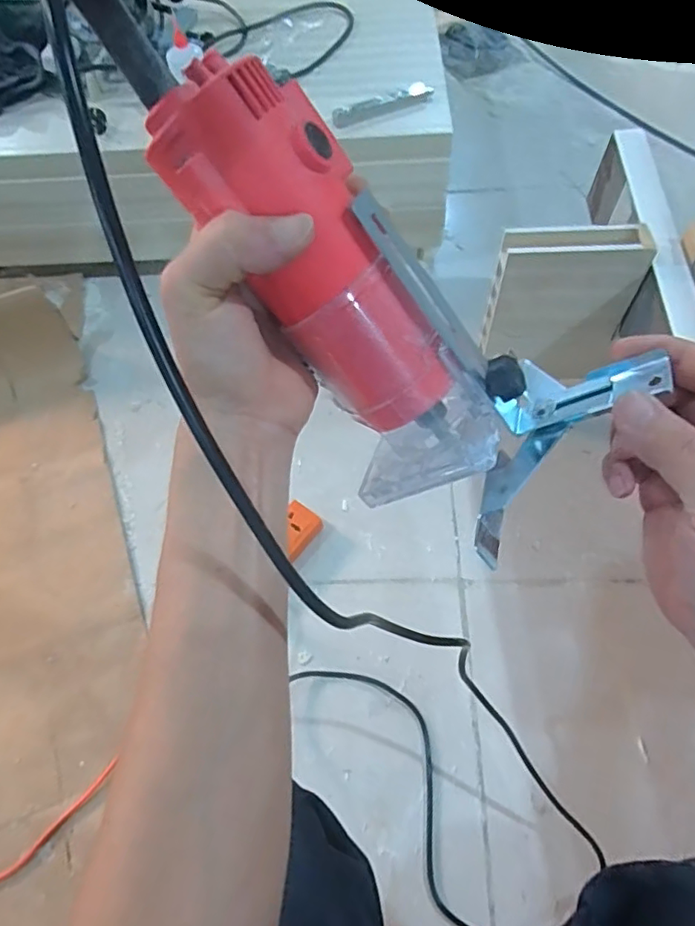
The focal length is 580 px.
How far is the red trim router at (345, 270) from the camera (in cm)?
28.5
